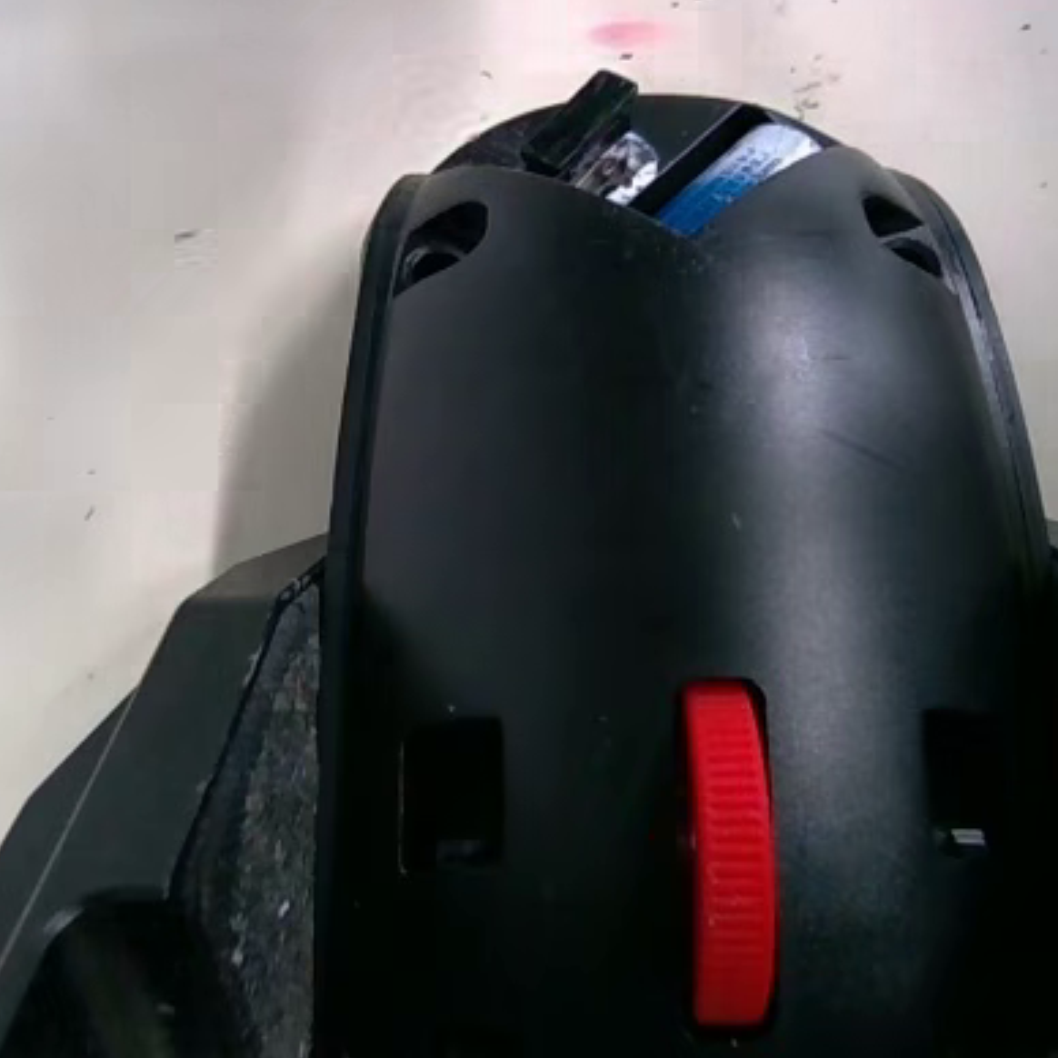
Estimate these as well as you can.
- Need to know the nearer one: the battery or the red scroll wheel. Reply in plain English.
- Weighing the battery against the red scroll wheel for camera distance, the nearer is the red scroll wheel.
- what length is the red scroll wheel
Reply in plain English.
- The actual length of the red scroll wheel is close to 0.022m.
